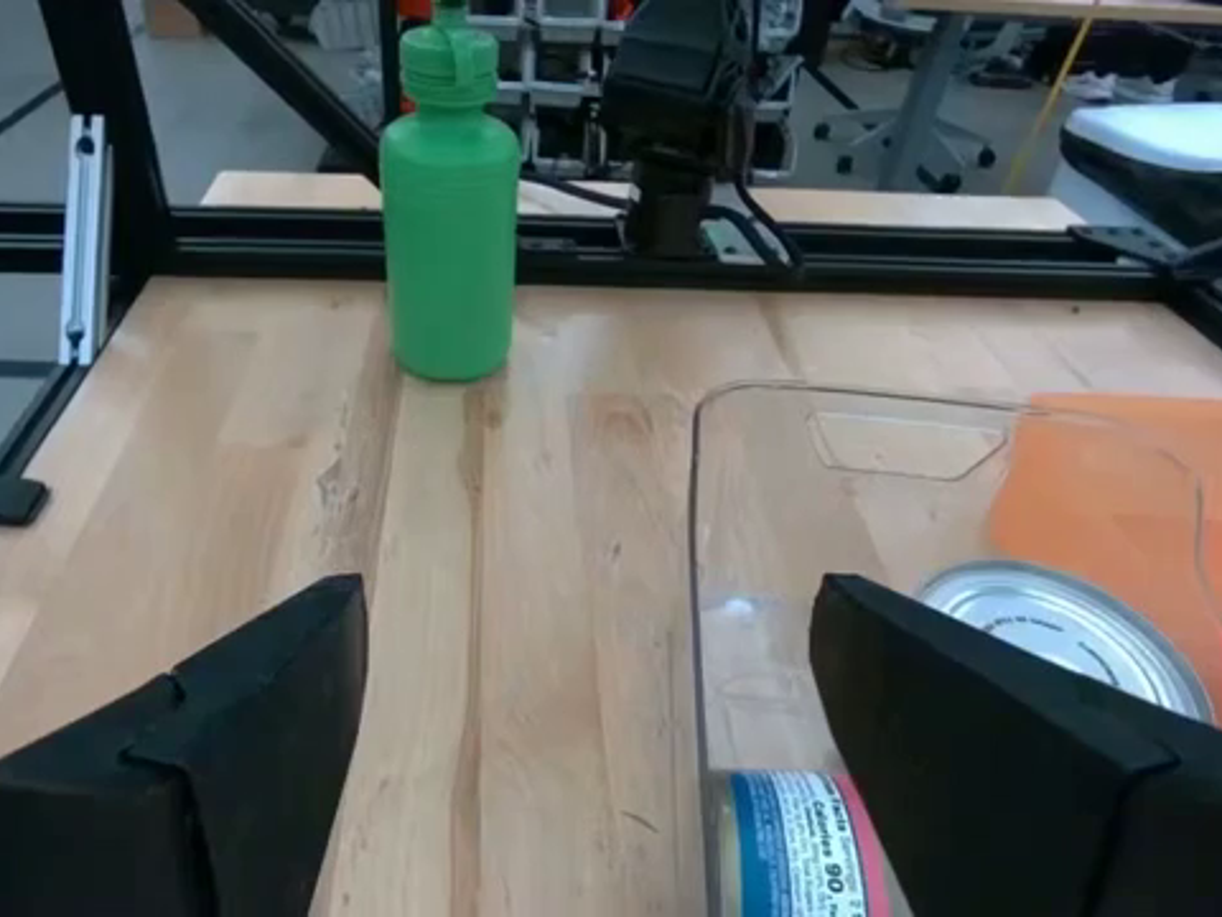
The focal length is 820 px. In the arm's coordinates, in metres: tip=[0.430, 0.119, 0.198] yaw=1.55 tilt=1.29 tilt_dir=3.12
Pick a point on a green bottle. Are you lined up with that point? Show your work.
Green bottle: at (449, 217)
Spot straight below the gripper: below the image
Error right in the image ≈ -0.040 m
Error up in the image ≈ 0.331 m
Image right, in the arm's axes = (cos(yaw), sin(yaw)) = (cos(1.55), sin(1.55)) = (0.021, 1.000)
Image up, in the arm's axes = (-sin(yaw), cos(yaw)) = (-1.000, 0.021)
Move = error right × image right + error up × image up = -0.040 × (0.021, 1.000) + 0.331 × (-1.000, 0.021) = (-0.332, -0.033) m
New position = tip + move = (0.430, 0.119) + (-0.332, -0.033) = (0.098, 0.086) m
Distance to move = √((-0.332)² + (-0.033)²) = 0.334 m
Lined up (within 0.02 m)? 0.334 ≥ 0.02, so no
